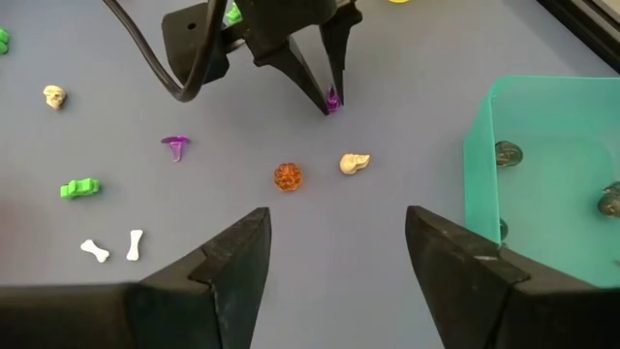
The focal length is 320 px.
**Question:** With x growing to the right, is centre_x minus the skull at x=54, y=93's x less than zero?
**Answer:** No.

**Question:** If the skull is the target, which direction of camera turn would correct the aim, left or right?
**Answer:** Left.

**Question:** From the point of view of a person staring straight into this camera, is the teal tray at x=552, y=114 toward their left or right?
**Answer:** Left.

